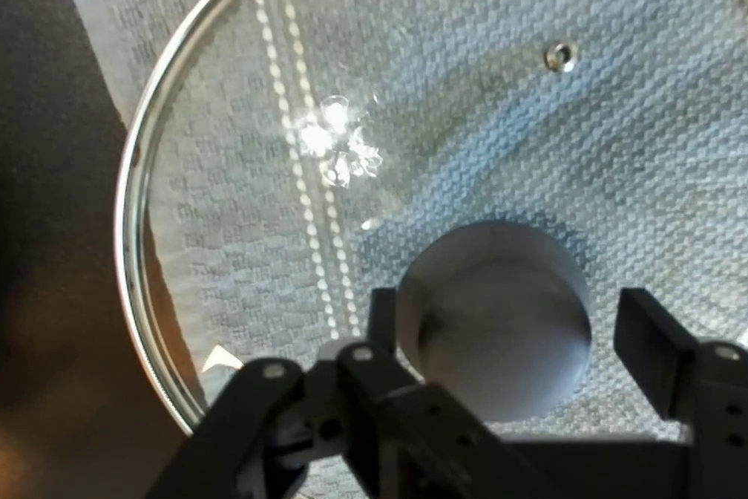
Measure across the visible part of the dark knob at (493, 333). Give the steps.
Actual span ≈ 6.3 cm
Edges: (487, 221), (499, 422)
Apparent span = √((499 − 487)² + (422 − 221)²) = 201 px
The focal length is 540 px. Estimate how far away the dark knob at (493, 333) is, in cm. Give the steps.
Distance from the camera = focal length × actual span / apparent span = 540 × 6.3 / 201 = 16.9 cm
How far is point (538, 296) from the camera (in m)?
0.16
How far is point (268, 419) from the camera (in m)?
0.10
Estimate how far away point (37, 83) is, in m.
0.18
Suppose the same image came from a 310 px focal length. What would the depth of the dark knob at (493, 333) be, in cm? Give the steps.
Distance from the camera = focal length × actual span / apparent span = 310 × 6.3 / 201 = 9.7 cm
